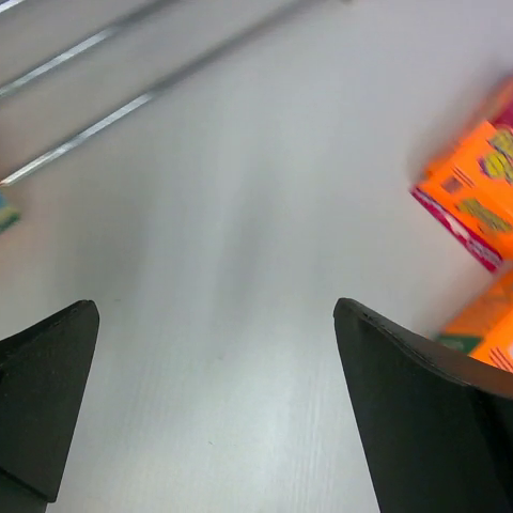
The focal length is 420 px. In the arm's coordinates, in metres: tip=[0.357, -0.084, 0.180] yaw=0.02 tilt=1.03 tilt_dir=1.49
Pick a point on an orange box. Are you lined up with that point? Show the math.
Orange box: pixel (501, 328)
Spot straight below the gripper: (179, 315)
Gap right in the image ≈ 0.225 m
Gap up in the image ≈ -0.009 m
Image right, in the arm's axes = (cos(yaw), sin(yaw)) = (cos(0.02), sin(0.02)) = (1.000, 0.020)
Image up, in the arm's axes = (-sin(yaw), cos(yaw)) = (-0.020, 1.000)
Move = gap right × image right + gap up × image up = 0.225 × (1.000, 0.020) + (-0.009) × (-0.020, 1.000) = (0.225, -0.004) m
New position = tip + move = (0.357, -0.084) + (0.225, -0.004) = (0.582, -0.088) m
Distance to move = √(0.225² + (-0.004)²) = 0.225 m
Lined up (within 0.02 m)? 0.225 ≥ 0.02, so no
